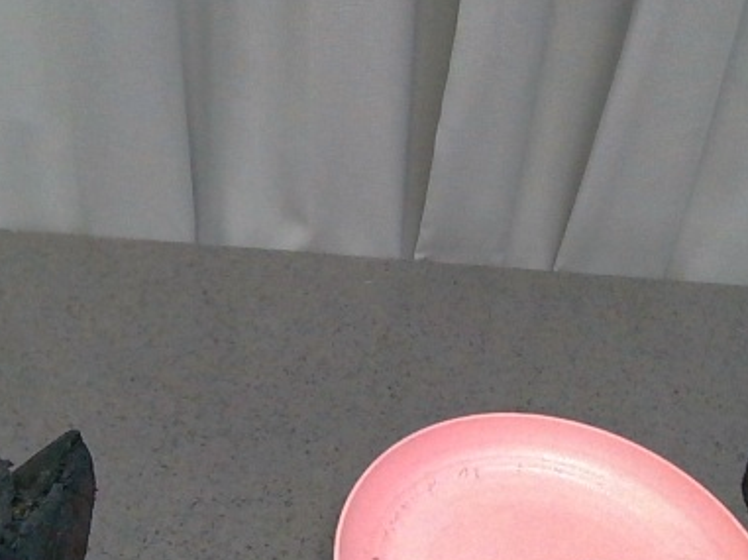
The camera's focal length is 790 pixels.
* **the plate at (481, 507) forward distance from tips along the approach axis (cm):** 26.1
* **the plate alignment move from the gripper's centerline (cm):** 7.4 right; 26.0 down
